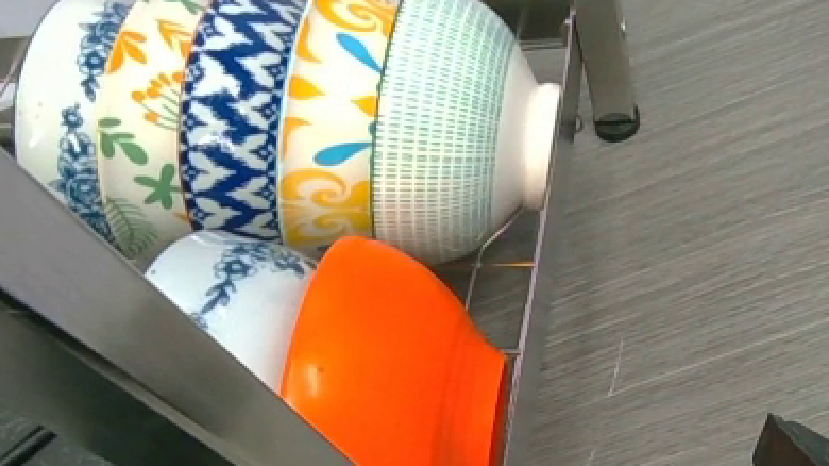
### Based on this wrist cam shot, is the orange bowl at pixel (394, 371) left of where the TCP is now? (Y/N)
Y.

### Tool tip moves 0.2 meters along its heading. Still short of the orange bowl at pixel (394, 371) afterwards? (Y/N)
N.

